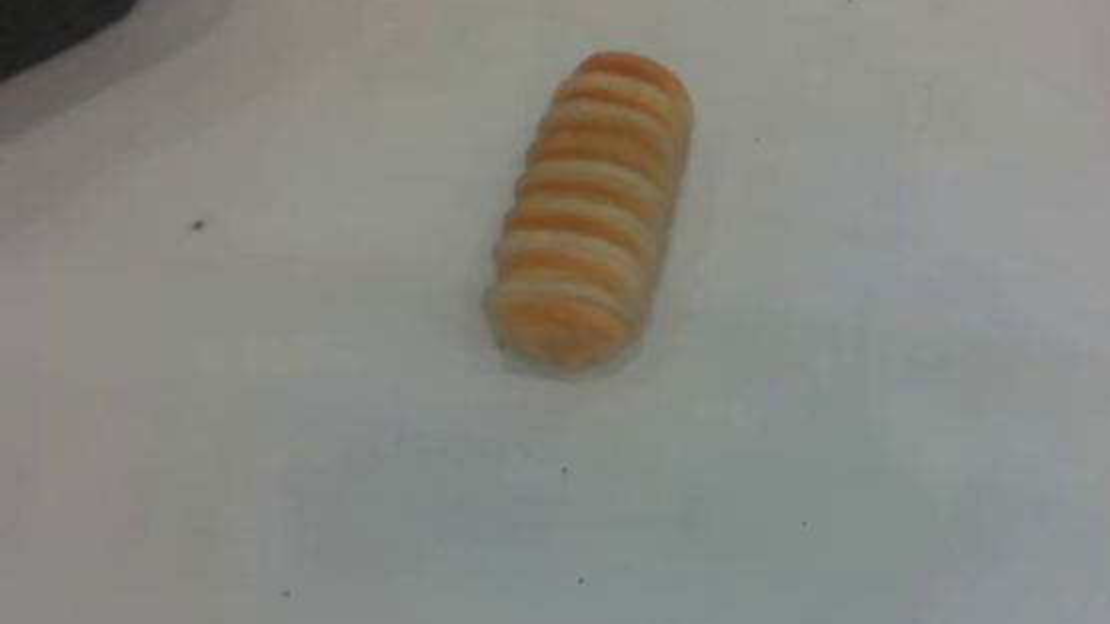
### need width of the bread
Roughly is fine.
0.06m wide.

